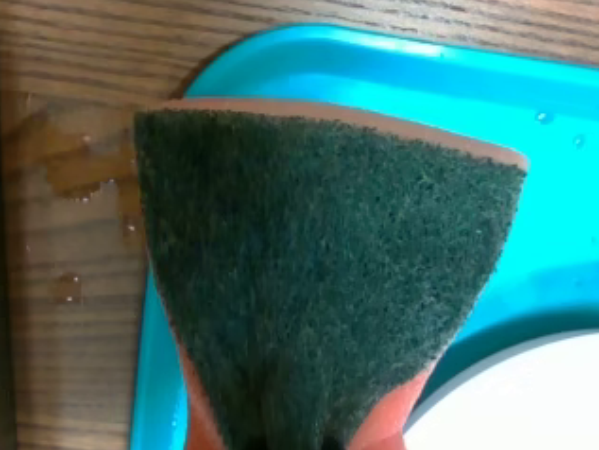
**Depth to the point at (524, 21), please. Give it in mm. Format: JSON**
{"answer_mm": 207}

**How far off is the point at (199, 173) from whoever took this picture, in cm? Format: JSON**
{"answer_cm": 9.3}

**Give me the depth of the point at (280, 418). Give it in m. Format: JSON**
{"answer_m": 0.089}

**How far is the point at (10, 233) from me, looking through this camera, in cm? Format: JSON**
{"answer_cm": 21.3}

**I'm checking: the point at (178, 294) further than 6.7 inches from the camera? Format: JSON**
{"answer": false}

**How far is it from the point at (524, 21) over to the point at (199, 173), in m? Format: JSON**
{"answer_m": 0.158}

